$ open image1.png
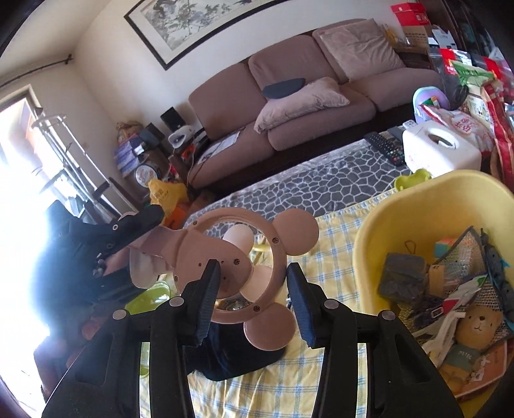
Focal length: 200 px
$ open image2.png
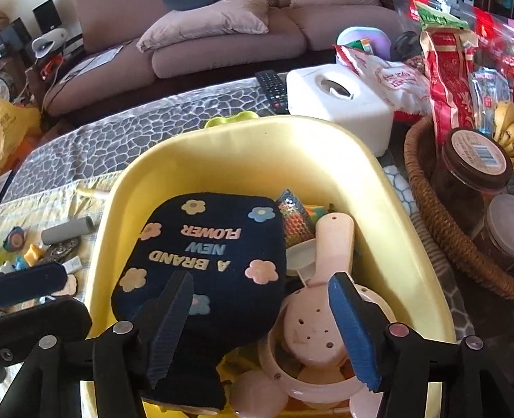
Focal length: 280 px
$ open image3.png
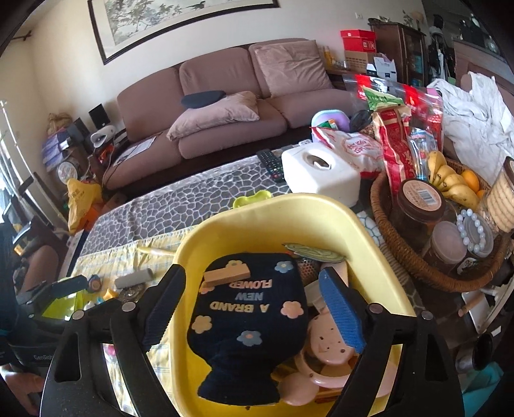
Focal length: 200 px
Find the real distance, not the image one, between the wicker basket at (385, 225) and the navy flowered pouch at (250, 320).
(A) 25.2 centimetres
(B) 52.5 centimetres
A
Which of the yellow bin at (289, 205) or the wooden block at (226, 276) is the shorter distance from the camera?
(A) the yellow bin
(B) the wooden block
B
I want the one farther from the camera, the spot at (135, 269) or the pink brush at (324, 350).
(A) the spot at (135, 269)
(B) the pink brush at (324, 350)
A
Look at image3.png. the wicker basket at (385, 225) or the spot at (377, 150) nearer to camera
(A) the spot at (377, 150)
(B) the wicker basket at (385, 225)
B
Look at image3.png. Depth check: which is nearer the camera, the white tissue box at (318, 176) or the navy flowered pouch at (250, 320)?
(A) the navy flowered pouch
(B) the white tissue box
A
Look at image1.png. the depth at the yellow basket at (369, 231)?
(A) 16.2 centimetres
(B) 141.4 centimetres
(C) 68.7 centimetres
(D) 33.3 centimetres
A
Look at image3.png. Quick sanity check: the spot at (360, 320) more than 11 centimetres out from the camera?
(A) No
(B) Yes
A
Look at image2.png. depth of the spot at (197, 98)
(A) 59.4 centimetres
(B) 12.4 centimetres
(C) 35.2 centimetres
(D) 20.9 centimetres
A
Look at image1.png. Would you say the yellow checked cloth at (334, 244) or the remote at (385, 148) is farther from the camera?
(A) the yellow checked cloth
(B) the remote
B
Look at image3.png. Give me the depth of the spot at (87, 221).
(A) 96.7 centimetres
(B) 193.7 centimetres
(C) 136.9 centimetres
A
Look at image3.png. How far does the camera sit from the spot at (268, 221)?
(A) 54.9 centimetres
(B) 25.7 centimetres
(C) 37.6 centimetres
B
